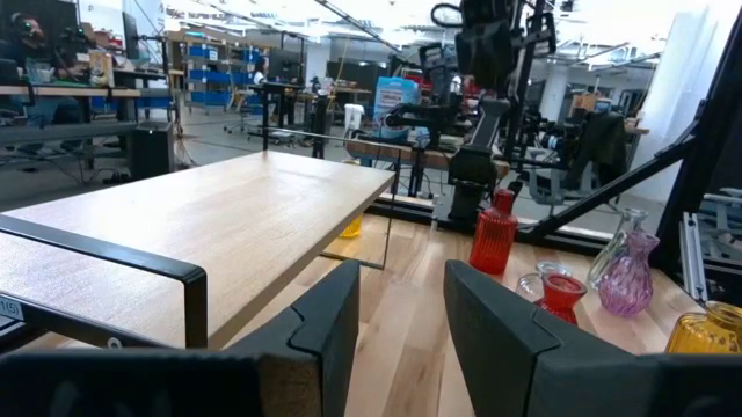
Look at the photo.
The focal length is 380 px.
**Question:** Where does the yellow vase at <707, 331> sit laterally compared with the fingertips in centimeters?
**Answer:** Right by 29.2 cm

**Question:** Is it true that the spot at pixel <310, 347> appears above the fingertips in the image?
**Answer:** No

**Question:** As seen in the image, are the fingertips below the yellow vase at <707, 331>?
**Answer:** No

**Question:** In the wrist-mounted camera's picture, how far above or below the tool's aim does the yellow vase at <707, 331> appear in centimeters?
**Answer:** Down by 16.2 cm

